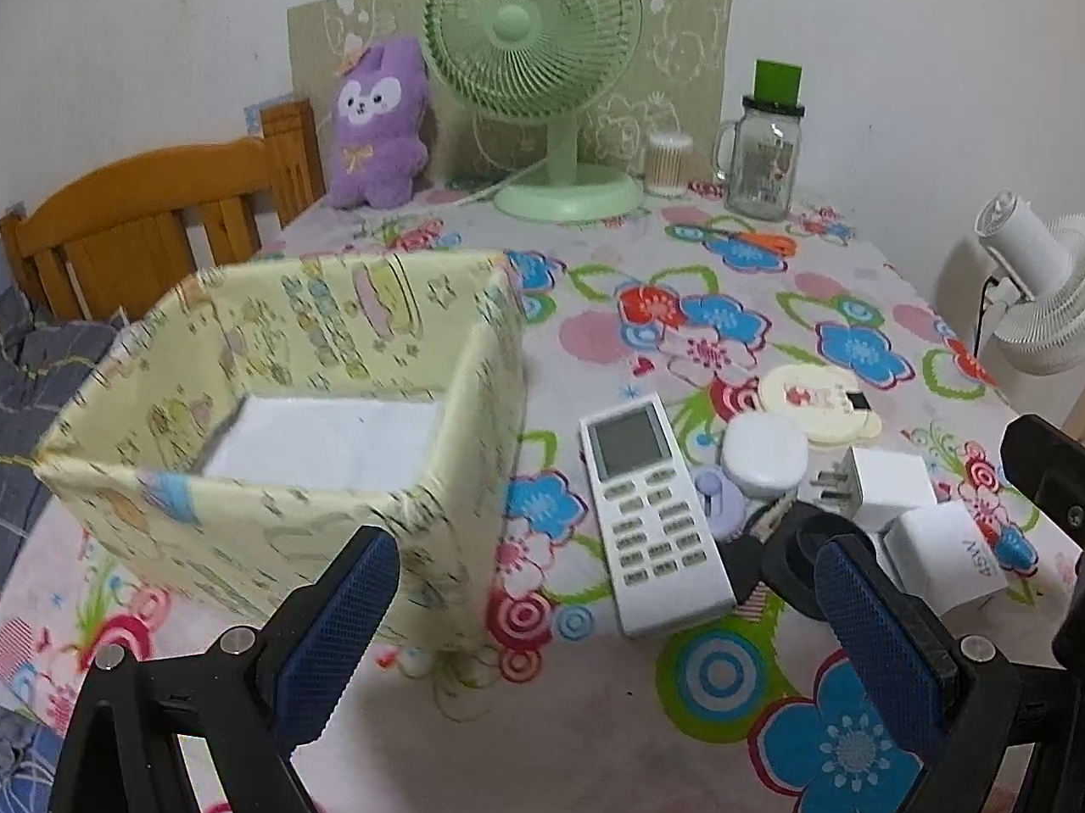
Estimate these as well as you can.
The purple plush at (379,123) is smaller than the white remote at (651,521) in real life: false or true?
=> False.
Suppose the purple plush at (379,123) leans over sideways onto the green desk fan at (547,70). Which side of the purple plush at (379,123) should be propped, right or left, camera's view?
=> Right.
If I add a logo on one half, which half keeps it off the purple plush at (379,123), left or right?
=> Right.
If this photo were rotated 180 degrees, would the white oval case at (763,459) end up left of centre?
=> Yes.
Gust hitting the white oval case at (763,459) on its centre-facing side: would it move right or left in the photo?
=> Right.
